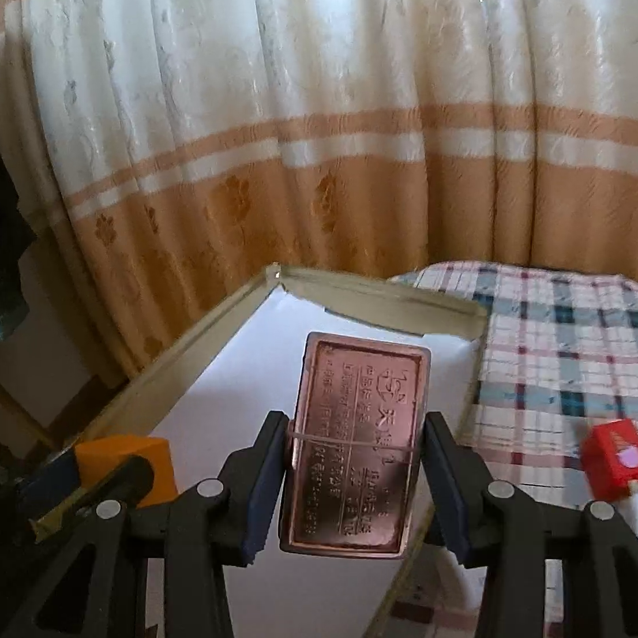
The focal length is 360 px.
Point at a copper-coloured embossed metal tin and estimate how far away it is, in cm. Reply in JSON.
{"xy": [349, 484], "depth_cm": 10.1}
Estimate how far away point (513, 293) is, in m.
0.321
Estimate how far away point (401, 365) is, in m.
0.114
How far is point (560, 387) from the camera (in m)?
0.232
